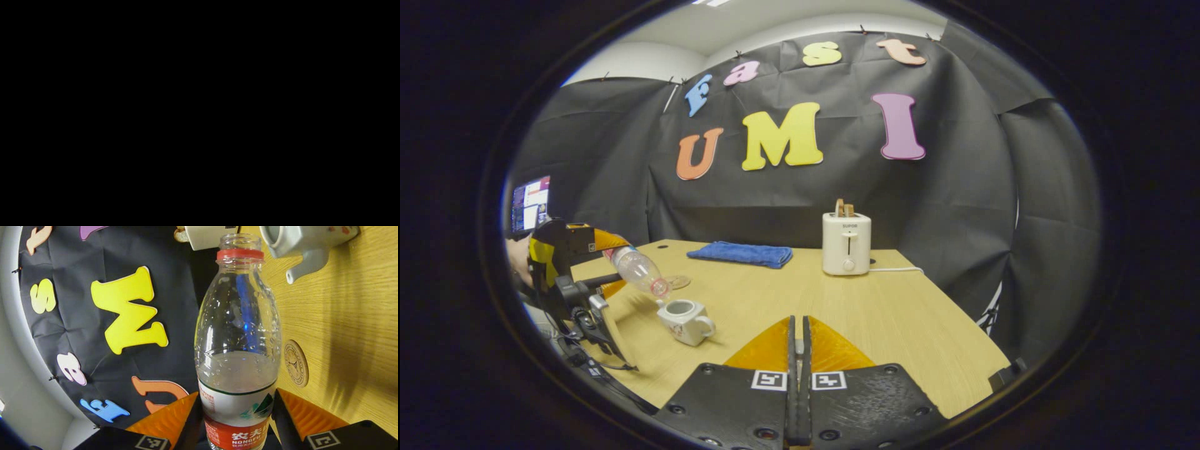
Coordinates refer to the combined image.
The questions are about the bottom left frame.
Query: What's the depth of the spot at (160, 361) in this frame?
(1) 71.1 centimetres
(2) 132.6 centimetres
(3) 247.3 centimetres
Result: (1) 71.1 centimetres
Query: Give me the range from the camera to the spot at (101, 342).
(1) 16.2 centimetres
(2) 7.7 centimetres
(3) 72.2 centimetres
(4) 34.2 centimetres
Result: (3) 72.2 centimetres
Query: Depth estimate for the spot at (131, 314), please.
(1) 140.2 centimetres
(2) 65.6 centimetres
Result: (2) 65.6 centimetres
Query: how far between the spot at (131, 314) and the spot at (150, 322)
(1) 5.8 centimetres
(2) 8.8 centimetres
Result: (2) 8.8 centimetres
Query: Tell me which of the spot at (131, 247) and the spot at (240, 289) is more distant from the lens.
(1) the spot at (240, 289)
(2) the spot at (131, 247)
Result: (2) the spot at (131, 247)
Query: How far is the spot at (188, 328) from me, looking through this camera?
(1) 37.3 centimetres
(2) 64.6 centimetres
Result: (2) 64.6 centimetres
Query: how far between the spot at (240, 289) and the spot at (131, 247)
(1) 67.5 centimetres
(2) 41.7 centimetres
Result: (1) 67.5 centimetres
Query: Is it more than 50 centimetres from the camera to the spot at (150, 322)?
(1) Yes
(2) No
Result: (1) Yes
